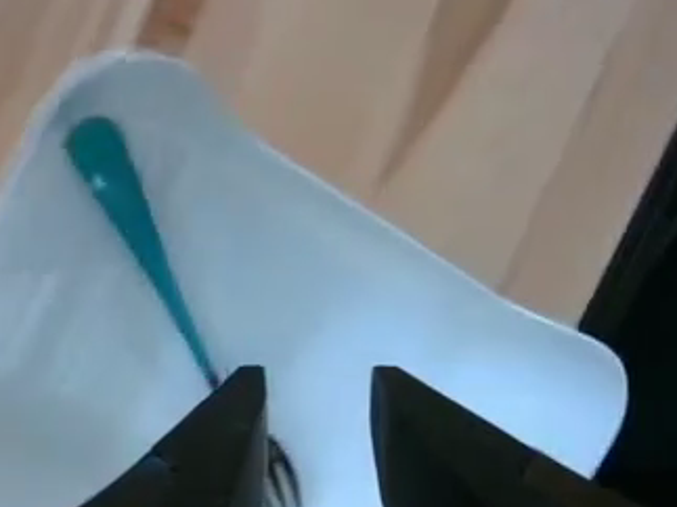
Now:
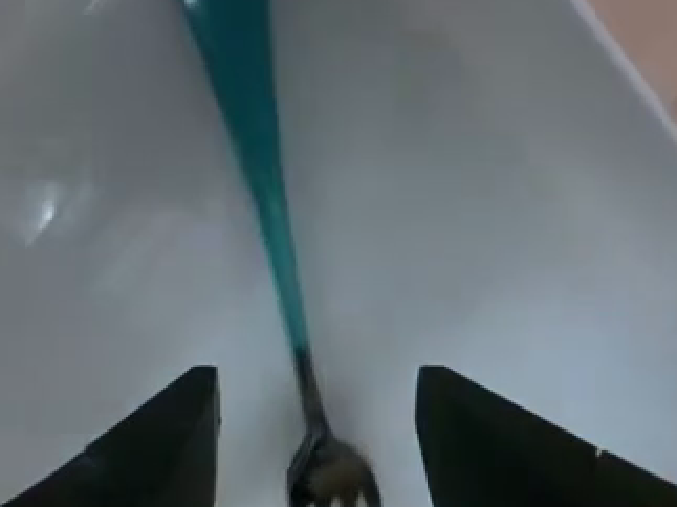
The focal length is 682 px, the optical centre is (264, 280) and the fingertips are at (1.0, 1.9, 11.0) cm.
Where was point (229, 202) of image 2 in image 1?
[138, 295]
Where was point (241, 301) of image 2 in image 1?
[159, 366]
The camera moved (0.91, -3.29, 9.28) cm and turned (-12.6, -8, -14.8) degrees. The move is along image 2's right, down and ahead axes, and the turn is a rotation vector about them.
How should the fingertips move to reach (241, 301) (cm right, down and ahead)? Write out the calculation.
Match in image 1: (159, 366)
Lens distortion: small
Without the rotation = (159, 366) rotated by (12.6, 8, 14.8) degrees = (255, 200)
Parallax in y = 200 - 301 = -101 px
Pixels from centre = 200 - 280 = -80 px
Depth = (focal length × move down - pixels from centre × move ahead) / parallax = (682 × (-3.29) - (-80) × 9.28) / (-101) = (-2243.78 - (-742.4)) / (-101) = -1501.38 / (-101) = 14.9 cm
Right of the camera = (x - centre x) × depth / focal length = (241 - 264) × 14.9 / 682 = -0.5 cm
Down from the camera = (y - centre y) × depth / focal length = (301 - 280) × 14.9 / 682 = 0.5 cm
Offset = (right, down, depth) - fingertips = (-0.5, 0.5, 14.9) - (1.0, 1.9, 11.0) = (-1.5, -1.4, 3.9) cm
Between the fingers? no
